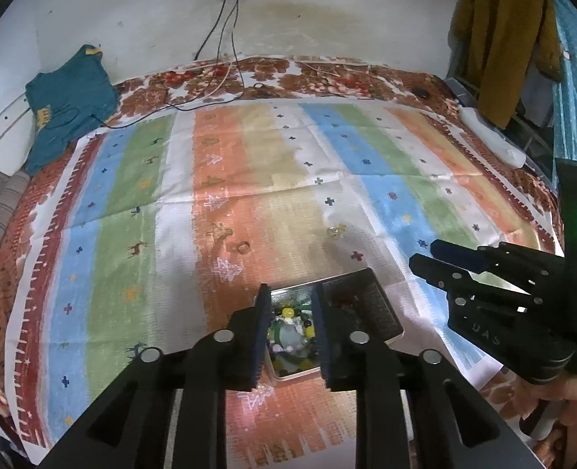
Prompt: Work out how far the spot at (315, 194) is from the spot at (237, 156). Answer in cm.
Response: 19.1 centimetres

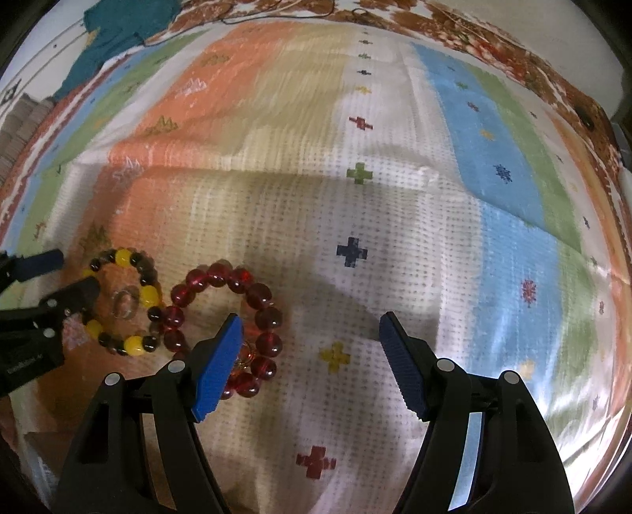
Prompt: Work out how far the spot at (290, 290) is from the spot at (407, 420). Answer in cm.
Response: 9.4 centimetres

